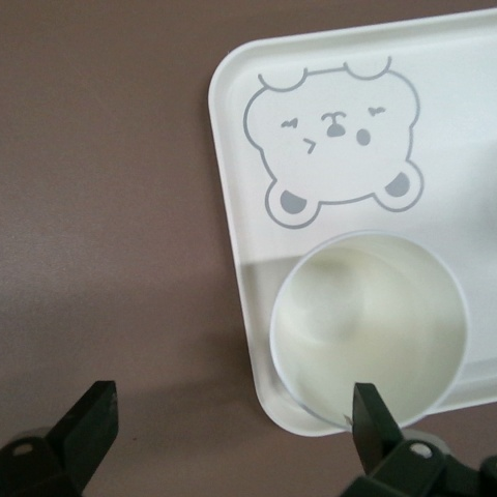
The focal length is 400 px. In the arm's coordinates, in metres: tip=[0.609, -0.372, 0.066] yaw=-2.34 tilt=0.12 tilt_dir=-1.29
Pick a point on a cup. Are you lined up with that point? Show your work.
Cup: pixel (371, 308)
Going straight down, the gripper lands at: (235, 362)
Gap right in the picture ≈ 0.080 m
Gap up in the picture ≈ 0.030 m
Picture right, in the arm's axes = (cos(yaw), sin(yaw)) = (cos(-2.34), sin(-2.34)) = (-0.696, -0.718)
Picture up, in the arm's axes = (-sin(yaw), cos(yaw)) = (0.718, -0.696)
Move = gap right * picture right + gap up * picture up = 0.080 * (-0.696, -0.718) + 0.030 * (0.718, -0.696) = (-0.034, -0.078) m
New position = tip + move = (0.609, -0.372) + (-0.034, -0.078) = (0.575, -0.450) m
Length of the move = sqrt((-0.034)^2 + (-0.078)^2) = 0.085 m
Lined up (within 0.02 m)? 0.085 >= 0.02, so no
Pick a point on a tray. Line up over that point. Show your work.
Tray: pixel (462, 108)
Going straight down, the gripper lands at: (235, 362)
Gap right in the picture ≈ 0.139 m
Gap up in the picture ≈ 0.147 m
Picture right, in the arm's axes = (cos(yaw), sin(yaw)) = (cos(-2.34), sin(-2.34)) = (-0.696, -0.718)
Picture up, in the arm's axes = (-sin(yaw), cos(yaw)) = (0.718, -0.696)
Move = gap right * picture right + gap up * picture up = 0.139 * (-0.696, -0.718) + 0.147 * (0.718, -0.696) = (0.009, -0.202) m
New position = tip + move = (0.609, -0.372) + (0.009, -0.202) = (0.618, -0.574) m
Length of the move = sqrt(0.009^2 + (-0.202)^2) = 0.202 m
Lined up before moving (within 0.02 m)? 0.202 >= 0.02, so no
